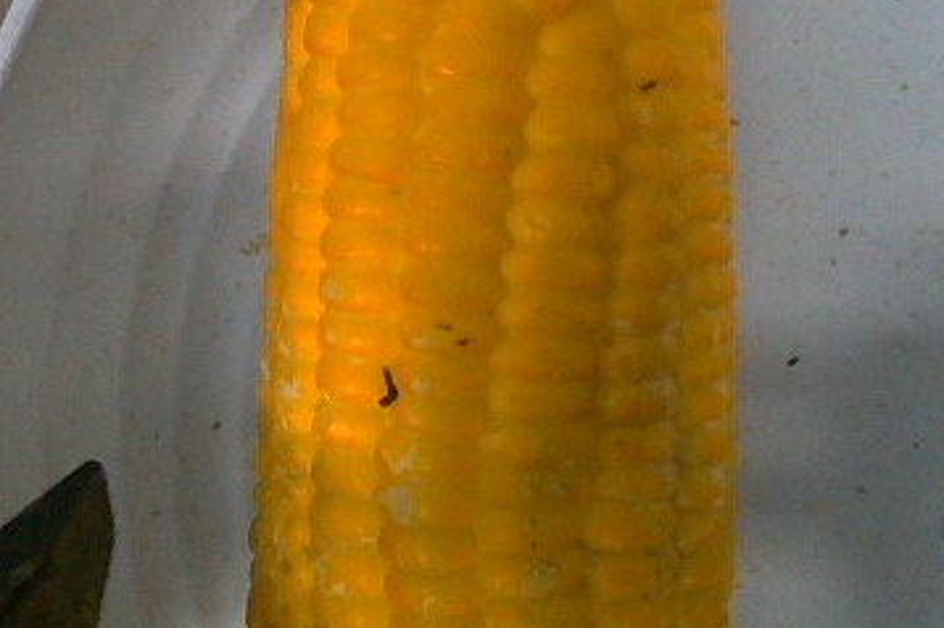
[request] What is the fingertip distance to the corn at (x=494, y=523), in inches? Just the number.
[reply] 0.6
